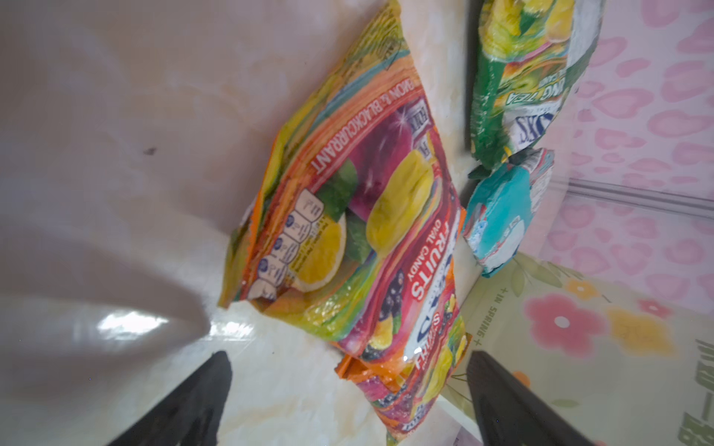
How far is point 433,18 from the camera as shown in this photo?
13.7 centimetres

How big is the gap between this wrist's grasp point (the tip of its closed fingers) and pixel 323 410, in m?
0.113

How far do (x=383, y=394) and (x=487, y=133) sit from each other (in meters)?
0.185

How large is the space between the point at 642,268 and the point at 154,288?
0.911 m

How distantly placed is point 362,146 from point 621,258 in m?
0.847

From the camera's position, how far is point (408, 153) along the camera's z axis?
4.13 inches

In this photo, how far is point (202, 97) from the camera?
0.078 metres

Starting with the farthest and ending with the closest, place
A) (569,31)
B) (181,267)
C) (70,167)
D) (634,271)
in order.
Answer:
(634,271) → (569,31) → (181,267) → (70,167)

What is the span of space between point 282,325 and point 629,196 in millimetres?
884

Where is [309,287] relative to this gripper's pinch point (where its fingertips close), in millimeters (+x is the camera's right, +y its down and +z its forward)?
(-13, -29, -4)

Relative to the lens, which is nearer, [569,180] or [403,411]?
[403,411]

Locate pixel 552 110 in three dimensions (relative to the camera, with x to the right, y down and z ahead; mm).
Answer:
(169, -87, 205)

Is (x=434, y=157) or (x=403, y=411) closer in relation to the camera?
(x=434, y=157)

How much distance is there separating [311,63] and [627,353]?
1.107 ft

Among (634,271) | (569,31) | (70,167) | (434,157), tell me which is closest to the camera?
(70,167)

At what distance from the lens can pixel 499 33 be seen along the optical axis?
14.3 centimetres

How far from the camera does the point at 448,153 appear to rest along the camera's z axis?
190mm

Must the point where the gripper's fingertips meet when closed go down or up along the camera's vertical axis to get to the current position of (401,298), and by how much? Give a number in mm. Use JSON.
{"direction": "up", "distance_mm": 18}

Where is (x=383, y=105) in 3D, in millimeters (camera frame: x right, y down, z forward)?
(14, -43, 99)

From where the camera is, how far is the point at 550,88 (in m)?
0.187

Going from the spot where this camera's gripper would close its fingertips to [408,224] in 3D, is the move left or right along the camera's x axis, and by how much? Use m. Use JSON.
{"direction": "right", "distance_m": 0.027}

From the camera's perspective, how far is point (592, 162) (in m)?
0.599

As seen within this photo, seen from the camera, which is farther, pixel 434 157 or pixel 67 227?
pixel 434 157

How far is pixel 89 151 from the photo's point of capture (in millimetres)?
65

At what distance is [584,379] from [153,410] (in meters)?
0.326

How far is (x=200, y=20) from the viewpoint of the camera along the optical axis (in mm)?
73

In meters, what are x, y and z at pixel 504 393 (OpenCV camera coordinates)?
(0.046, 0.046, 0.072)
